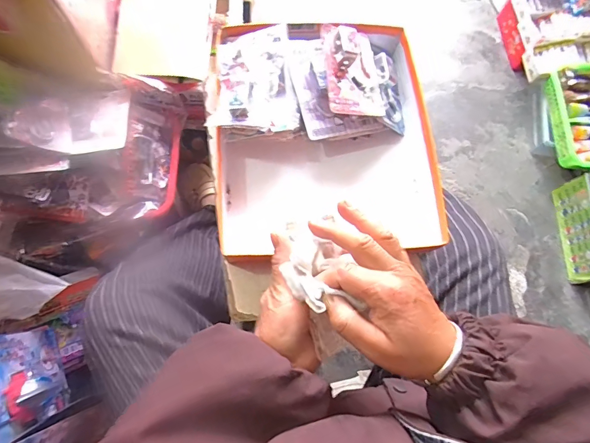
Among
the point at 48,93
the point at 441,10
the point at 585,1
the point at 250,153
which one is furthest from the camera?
the point at 441,10

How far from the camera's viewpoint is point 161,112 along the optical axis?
0.60m

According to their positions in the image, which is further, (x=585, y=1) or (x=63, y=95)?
(x=585, y=1)

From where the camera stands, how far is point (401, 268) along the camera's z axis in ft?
0.97

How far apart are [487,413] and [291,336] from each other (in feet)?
0.49

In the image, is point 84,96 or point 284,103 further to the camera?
point 84,96

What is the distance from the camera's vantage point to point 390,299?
0.911 ft

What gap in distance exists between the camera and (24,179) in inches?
20.09

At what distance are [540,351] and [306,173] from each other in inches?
11.89

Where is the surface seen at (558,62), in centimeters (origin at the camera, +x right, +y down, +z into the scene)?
(63.6, -38.3, 91.6)

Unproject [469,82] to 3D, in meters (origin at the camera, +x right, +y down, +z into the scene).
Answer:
(0.498, -0.398, 1.074)

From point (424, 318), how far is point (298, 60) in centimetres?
34.8

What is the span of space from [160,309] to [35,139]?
293 mm

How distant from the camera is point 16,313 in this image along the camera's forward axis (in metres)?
0.51

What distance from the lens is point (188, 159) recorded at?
618 mm

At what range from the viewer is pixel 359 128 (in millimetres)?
462

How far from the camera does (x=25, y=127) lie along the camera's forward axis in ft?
1.59

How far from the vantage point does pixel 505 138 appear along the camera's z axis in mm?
1000

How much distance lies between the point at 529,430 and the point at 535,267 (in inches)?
30.87

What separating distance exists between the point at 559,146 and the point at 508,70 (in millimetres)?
279

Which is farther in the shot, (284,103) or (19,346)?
(19,346)

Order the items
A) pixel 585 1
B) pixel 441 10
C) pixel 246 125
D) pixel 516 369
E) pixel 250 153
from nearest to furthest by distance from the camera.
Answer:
pixel 516 369 < pixel 246 125 < pixel 250 153 < pixel 585 1 < pixel 441 10

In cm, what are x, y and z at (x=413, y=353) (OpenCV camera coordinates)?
(8.7, 9.8, 27.7)
